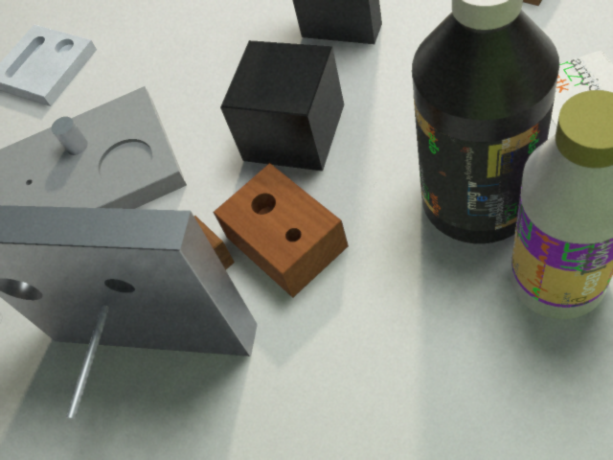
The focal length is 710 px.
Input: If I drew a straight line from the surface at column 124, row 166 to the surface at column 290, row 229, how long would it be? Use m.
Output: 0.141 metres.
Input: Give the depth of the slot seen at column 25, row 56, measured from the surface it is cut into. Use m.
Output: 0.008 metres.
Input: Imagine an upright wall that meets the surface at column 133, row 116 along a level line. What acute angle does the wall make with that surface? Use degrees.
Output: 90 deg.
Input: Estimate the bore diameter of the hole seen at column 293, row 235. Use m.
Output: 0.010 metres.
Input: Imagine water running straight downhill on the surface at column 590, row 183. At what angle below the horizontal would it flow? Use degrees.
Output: 65 deg.
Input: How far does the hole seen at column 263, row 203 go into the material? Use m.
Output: 0.015 metres.
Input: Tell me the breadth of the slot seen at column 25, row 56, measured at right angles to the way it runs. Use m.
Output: 0.012 metres.
